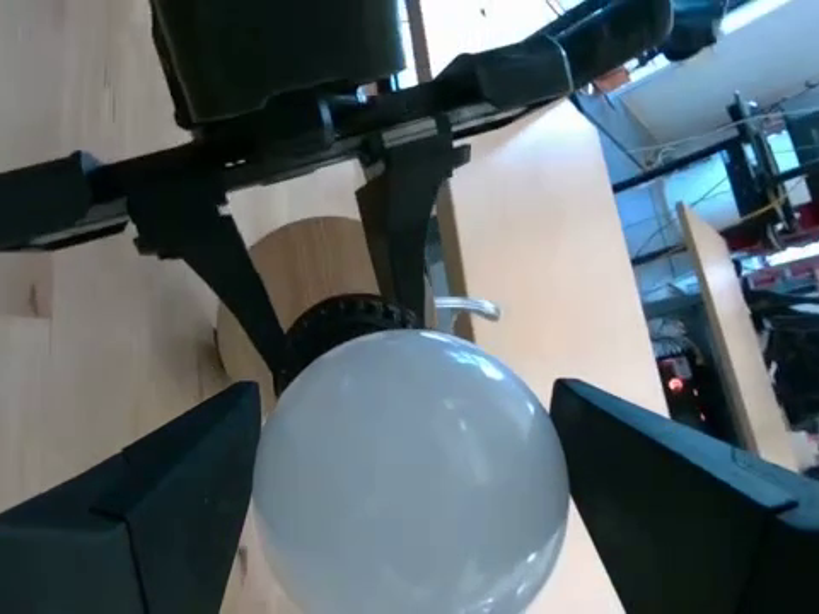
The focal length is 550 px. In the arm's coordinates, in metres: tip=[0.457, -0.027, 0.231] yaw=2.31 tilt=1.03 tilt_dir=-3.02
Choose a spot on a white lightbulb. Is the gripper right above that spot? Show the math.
White lightbulb: at (410, 446)
Spot straight below the gripper: (411, 401)
Offset right in the image ≈ -0.014 m
Offset up in the image ≈ -0.012 m
Image right, in the arm's axes = (cos(yaw), sin(yaw)) = (cos(2.31), sin(2.31)) = (-0.674, 0.739)
Image up, in the arm's axes = (-sin(yaw), cos(yaw)) = (-0.739, -0.674)
Move = offset right · image right + offset up · image up = -0.014 · (-0.674, 0.739) + (-0.012) · (-0.739, -0.674) = (0.018, -0.002) m
Goal = tip + move = (0.457, -0.027) + (0.018, -0.002) = (0.475, -0.029) m
Distance to move = √(0.018² + (-0.002)²) = 0.018 m
Lined up (within 0.02 m)? 0.018 < 0.02, so yes
